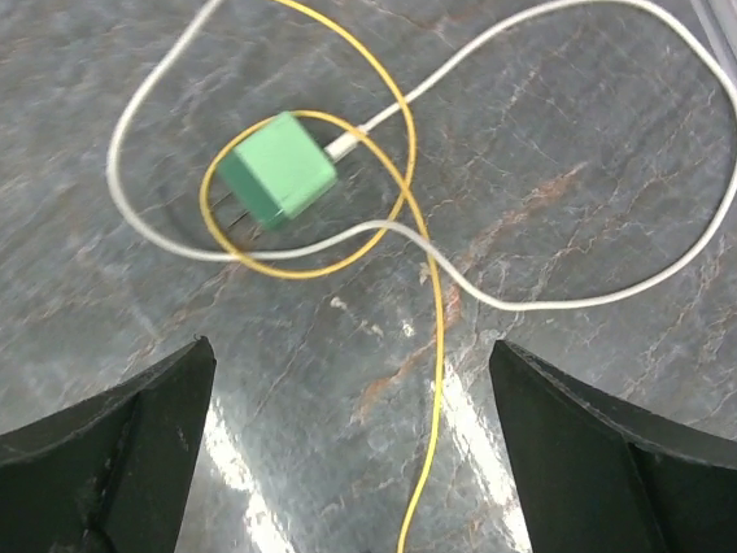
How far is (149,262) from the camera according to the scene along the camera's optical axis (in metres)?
0.264

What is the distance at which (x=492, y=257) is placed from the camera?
10.42 inches

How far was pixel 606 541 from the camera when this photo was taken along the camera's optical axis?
0.081 m

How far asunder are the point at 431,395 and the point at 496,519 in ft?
0.243

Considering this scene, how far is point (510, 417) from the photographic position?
0.430 ft

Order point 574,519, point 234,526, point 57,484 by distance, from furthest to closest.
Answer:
point 234,526, point 574,519, point 57,484

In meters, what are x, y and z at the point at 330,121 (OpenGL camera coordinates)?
(-0.019, 0.076, -0.249)

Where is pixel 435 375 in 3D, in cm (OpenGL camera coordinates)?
(3.5, -5.2, -26.4)

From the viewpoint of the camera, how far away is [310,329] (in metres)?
0.264

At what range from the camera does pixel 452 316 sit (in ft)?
0.868

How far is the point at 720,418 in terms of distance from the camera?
0.868ft

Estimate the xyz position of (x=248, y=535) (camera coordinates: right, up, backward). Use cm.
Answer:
(-6.3, -13.7, -26.4)

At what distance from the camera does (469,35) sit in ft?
0.869

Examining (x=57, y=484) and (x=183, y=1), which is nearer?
(x=57, y=484)

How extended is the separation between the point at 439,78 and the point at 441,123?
24mm

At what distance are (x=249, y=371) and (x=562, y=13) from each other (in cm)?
24.8

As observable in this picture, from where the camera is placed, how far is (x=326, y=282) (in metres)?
0.264

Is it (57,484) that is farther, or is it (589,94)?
(589,94)

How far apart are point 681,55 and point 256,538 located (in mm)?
337

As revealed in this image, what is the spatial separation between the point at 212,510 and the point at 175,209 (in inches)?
6.30

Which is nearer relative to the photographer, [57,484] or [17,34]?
[57,484]

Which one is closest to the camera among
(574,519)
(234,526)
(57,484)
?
(57,484)

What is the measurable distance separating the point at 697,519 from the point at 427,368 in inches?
8.10
